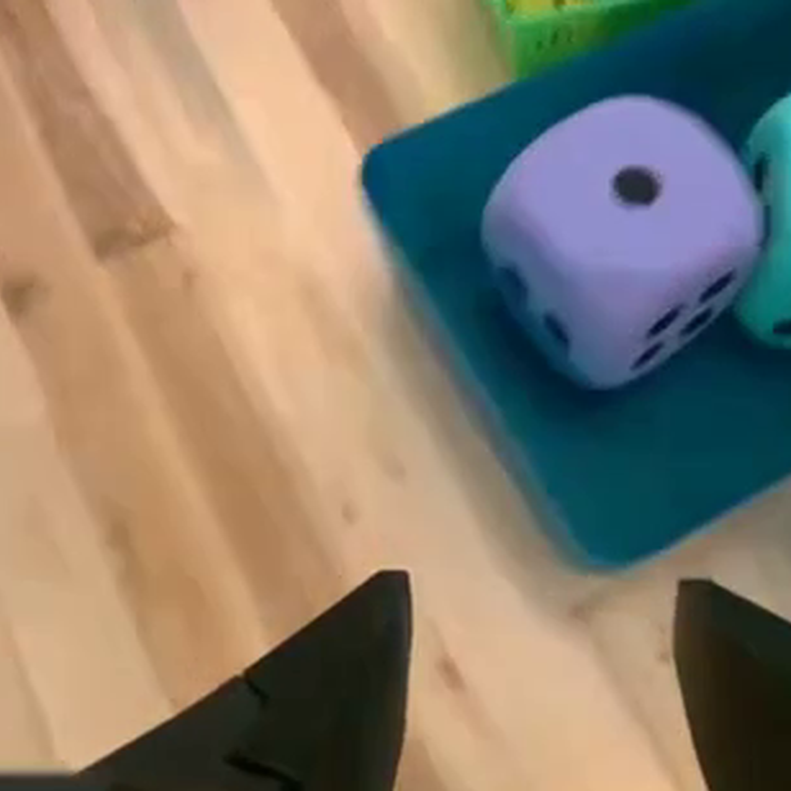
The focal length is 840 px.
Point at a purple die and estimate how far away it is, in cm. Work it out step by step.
Pixel: (622, 222)
Opposite edges: (517, 314), (730, 149)
Apparent span = √((730 − 517)² + (314 − 149)²) = 269 px
Physical span ≈ 9.7 cm
Depth = focal length × physical span / apparent span = 840 × 9.7 / 269 = 30.3 cm
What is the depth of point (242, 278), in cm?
37.4
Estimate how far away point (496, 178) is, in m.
0.353
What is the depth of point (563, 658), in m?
0.324
